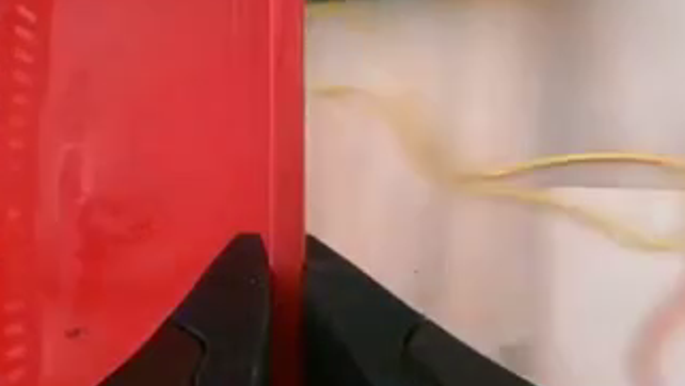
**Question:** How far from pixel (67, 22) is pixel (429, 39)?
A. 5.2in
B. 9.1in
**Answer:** A

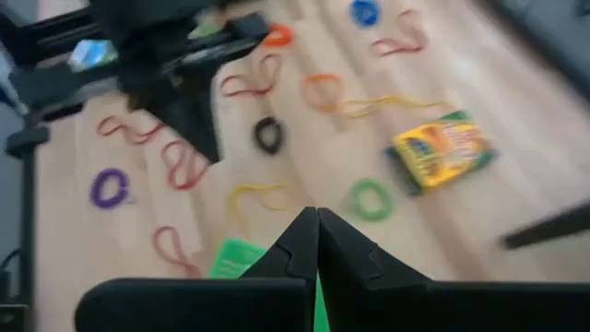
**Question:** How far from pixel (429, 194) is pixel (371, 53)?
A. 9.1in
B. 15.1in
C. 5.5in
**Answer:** A

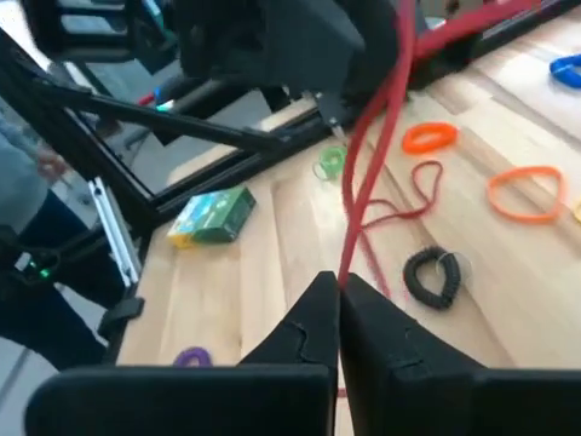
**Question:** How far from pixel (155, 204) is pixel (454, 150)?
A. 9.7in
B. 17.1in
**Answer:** B

